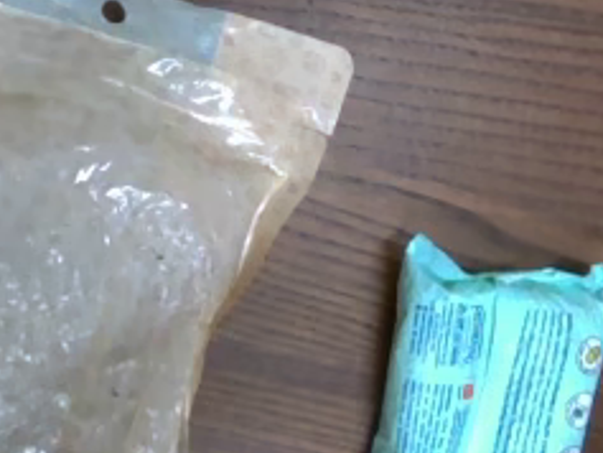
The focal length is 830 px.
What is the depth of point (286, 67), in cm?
26.1
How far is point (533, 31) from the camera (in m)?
0.297
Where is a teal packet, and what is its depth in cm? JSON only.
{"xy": [502, 332], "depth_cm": 27.5}
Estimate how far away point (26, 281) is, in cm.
24.6
